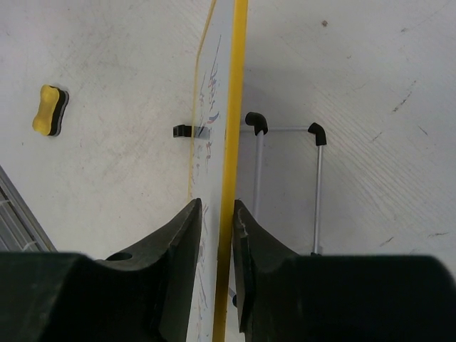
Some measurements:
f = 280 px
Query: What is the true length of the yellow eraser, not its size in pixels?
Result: The maximum extent of the yellow eraser is roughly 73 mm.
